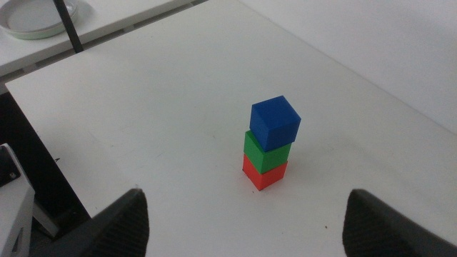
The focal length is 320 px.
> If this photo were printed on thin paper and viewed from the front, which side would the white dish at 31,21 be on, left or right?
Left.
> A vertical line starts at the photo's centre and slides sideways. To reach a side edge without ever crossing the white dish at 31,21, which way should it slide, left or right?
Right.
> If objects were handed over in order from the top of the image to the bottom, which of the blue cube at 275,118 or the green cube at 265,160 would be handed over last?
The green cube.
